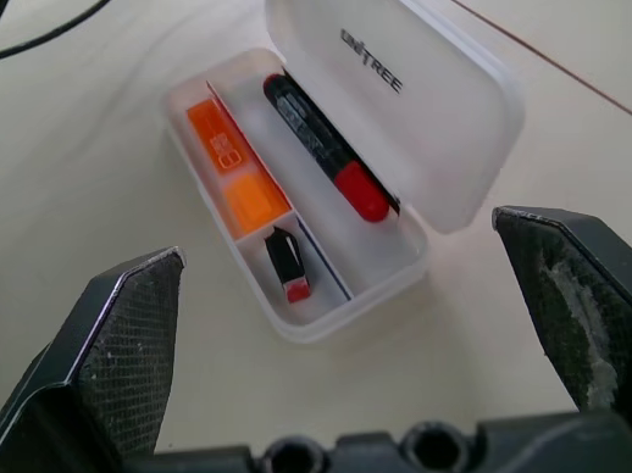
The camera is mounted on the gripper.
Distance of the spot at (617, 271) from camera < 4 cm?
No.
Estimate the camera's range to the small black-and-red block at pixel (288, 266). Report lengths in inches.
9.5 in.
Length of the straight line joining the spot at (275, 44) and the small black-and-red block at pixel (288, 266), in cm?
16.7 cm.
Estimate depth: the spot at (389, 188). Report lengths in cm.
25.6 cm.
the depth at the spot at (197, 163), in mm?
292 mm.
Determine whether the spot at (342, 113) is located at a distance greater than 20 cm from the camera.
Yes.
